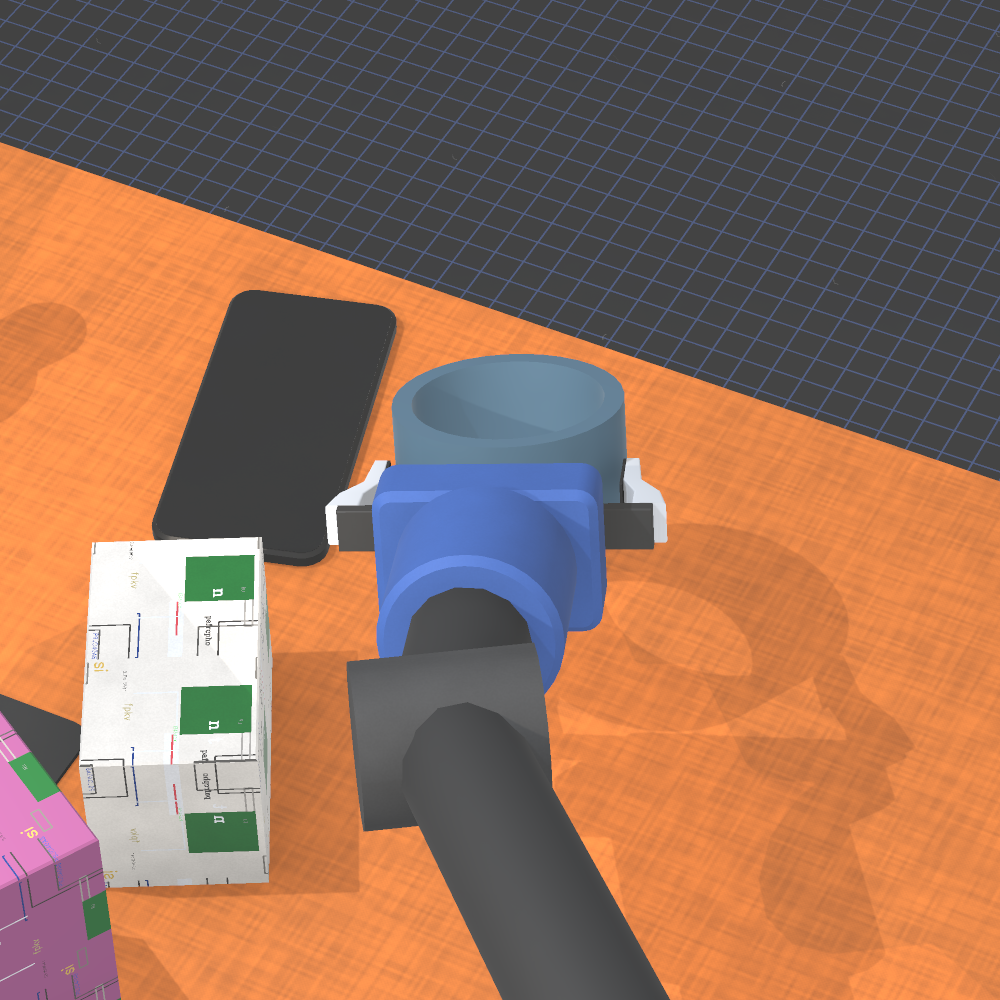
how far is the box at (178, 712) from the phone at (277, 423) in real life
In m, please.
Answer: 0.24 meters
how far is the surface at (350, 357) from the surface at (946, 803) in real life
In m, please.
Answer: 0.35 meters
how far is the surface at (738, 55) from the surface at (155, 48) in real life
In m, please.
Answer: 0.49 meters
how far is the surface at (152, 822) from the surface at (638, 470) in real life
In m, please.
Answer: 0.23 meters
the phone at (277, 423) further than 1.4 meters from cam
Answer: yep
